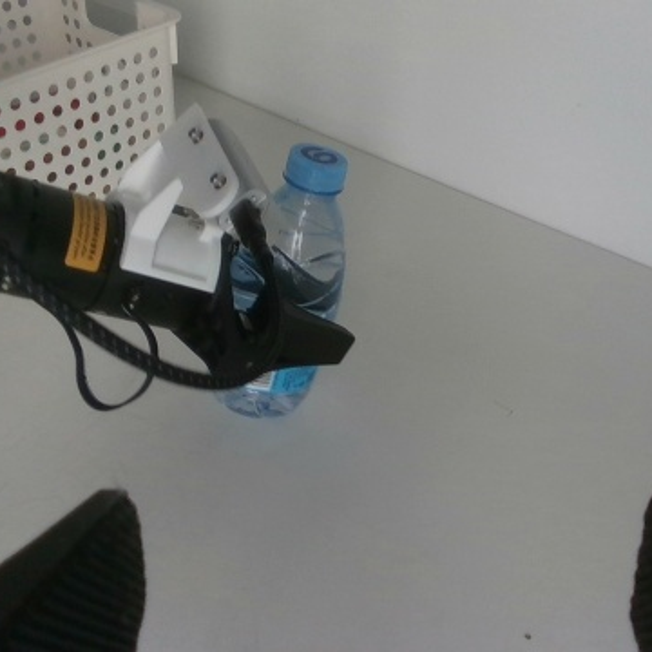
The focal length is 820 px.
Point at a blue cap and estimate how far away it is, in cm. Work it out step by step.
Position in the image: (317, 163)
Edge pixels: (287, 161), (345, 176)
Span in pixels = √((345 − 287)² + (176 − 161)²) = 60 px
Real span ≈ 3.2 cm
Distance from the camera = focal length × real span ÷ span in pixels = 820 × 3.2 ÷ 60 = 43.7 cm
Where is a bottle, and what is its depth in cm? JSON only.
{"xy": [301, 216], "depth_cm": 43.4}
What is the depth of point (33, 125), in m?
0.575
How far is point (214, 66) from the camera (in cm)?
88.1
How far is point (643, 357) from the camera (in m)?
0.574
